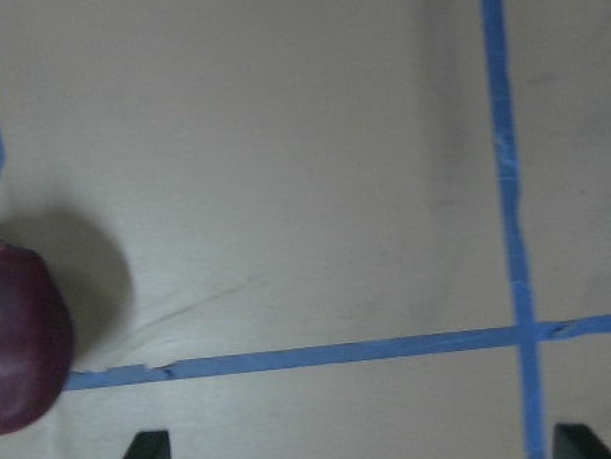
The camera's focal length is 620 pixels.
distance camera to pixel (517, 43) = 10.9 inches
pixel (77, 385) z distance from camera = 12.9 inches
spatial distance pixel (550, 19) to pixel (77, 385) = 11.5 inches
pixel (136, 104) distance from pixel (6, 277) = 3.8 inches
pixel (6, 277) camera depth = 11.1 inches
